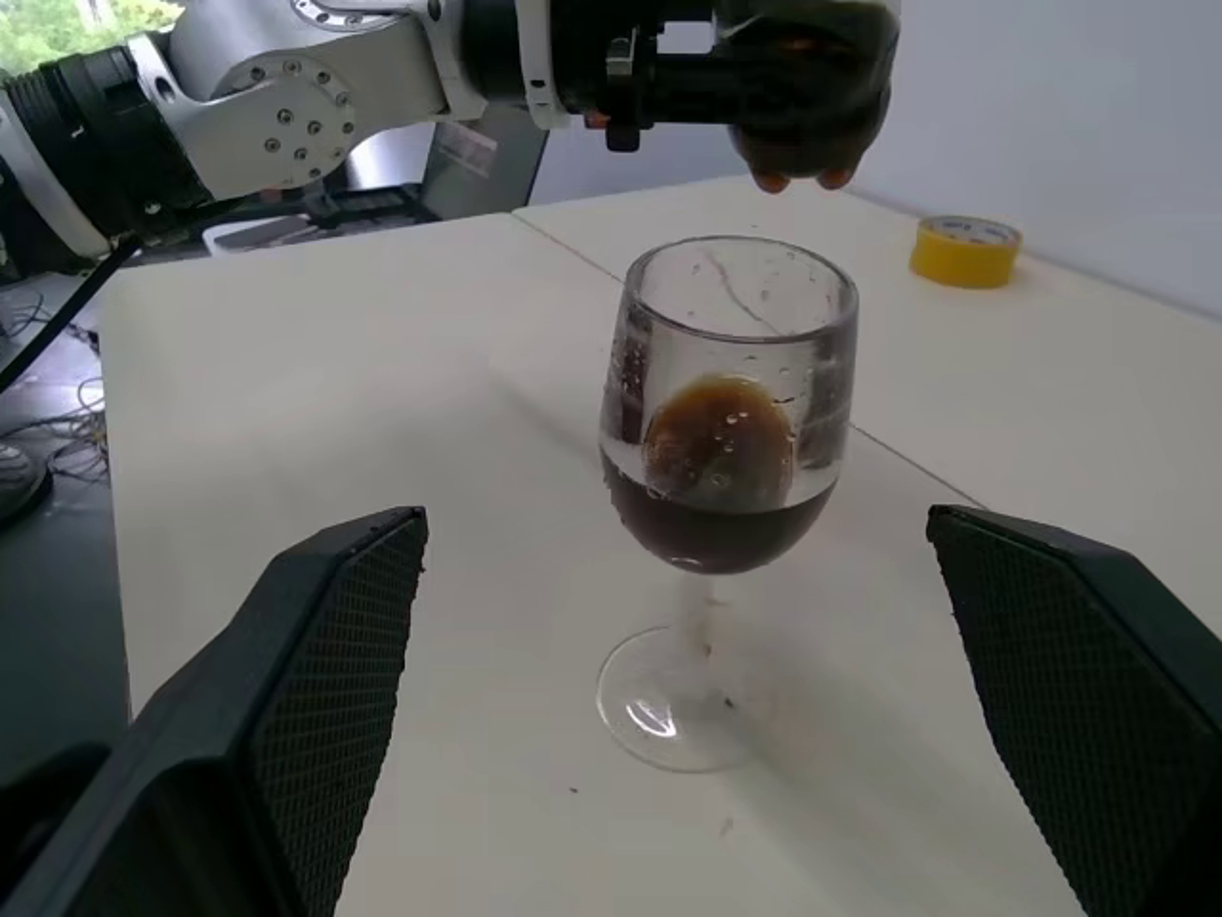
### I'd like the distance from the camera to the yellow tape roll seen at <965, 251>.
about 24.5 in

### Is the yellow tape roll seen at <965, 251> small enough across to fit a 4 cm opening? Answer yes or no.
no

